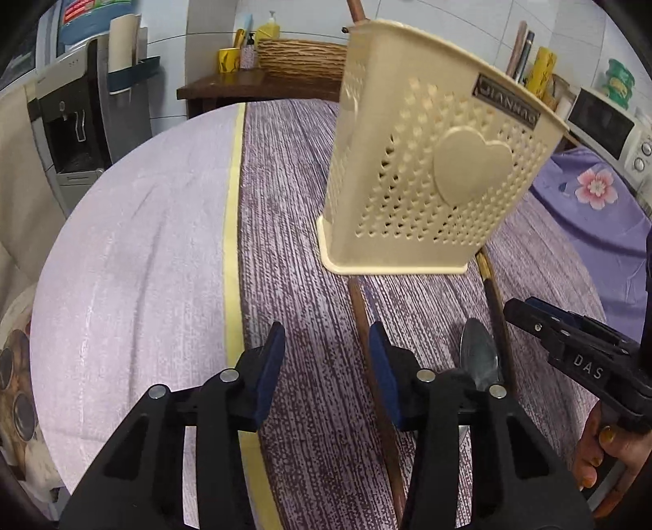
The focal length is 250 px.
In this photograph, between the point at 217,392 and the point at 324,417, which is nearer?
the point at 217,392

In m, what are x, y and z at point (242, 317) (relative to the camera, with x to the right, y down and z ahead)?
(-0.051, 0.033, 0.144)

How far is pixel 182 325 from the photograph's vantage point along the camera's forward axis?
132mm

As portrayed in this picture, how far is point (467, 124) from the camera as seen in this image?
0.093 m

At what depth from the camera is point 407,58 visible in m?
0.069

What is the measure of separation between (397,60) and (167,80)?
883 mm

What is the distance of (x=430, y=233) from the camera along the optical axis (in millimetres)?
157

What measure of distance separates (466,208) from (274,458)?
183 mm

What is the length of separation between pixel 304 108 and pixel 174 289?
38.7cm

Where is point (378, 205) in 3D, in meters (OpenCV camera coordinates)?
(0.029, -0.032, 0.134)

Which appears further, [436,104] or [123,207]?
[123,207]

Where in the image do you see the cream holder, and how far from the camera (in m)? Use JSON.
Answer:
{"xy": [424, 171], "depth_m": 0.115}

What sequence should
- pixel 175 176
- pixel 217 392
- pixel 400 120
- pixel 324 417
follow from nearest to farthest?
pixel 217 392 → pixel 400 120 → pixel 324 417 → pixel 175 176

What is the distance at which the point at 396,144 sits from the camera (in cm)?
10.3

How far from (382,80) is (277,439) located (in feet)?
0.558

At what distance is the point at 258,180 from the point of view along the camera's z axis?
23.5 cm

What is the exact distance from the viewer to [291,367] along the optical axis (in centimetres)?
13.0

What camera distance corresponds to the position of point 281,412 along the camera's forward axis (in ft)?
0.371

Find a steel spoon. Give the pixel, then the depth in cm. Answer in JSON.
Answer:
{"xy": [479, 359], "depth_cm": 12.9}
